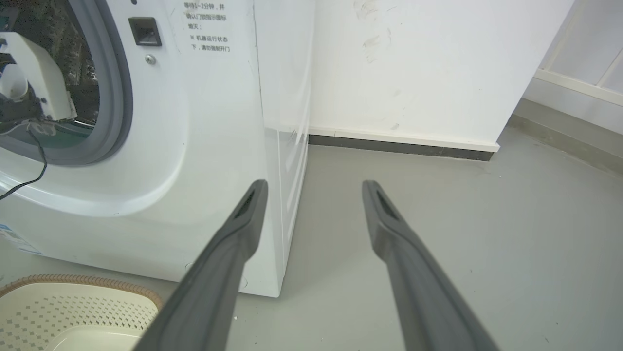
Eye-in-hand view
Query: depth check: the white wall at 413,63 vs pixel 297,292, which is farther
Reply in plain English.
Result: The white wall at 413,63 is the more distant one.
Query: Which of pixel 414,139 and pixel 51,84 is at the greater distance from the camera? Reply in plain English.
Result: I'd go with pixel 414,139.
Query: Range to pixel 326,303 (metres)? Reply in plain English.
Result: It's about 0.488 meters away.
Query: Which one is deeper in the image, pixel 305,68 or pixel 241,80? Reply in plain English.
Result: Pixel 305,68 is farther.
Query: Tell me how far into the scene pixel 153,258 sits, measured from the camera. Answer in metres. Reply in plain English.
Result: 0.415 meters, roughly.
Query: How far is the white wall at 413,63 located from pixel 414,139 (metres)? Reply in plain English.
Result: 0.260 meters
